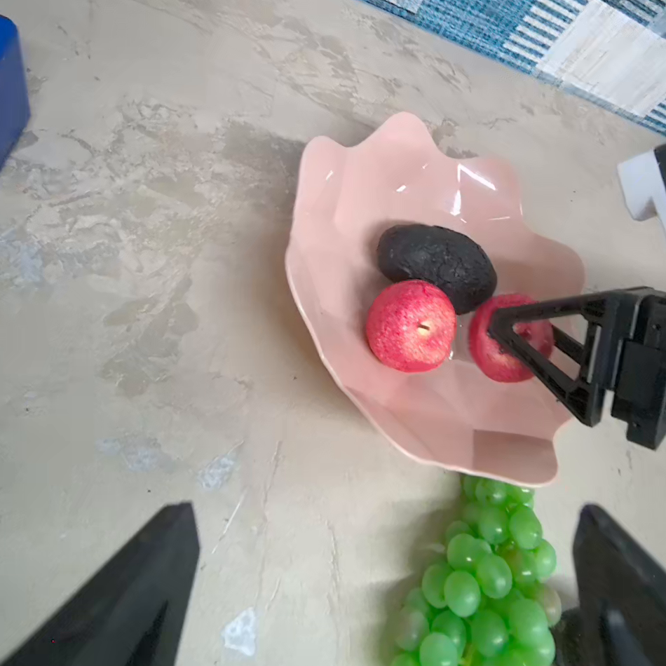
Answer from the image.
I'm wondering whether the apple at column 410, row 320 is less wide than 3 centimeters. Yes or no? no
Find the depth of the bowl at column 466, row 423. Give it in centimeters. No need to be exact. around 31 centimeters
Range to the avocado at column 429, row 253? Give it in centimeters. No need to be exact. around 32 centimeters
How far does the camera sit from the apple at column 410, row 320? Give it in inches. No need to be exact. around 11 inches
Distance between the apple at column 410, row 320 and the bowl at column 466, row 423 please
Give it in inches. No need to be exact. around 3 inches
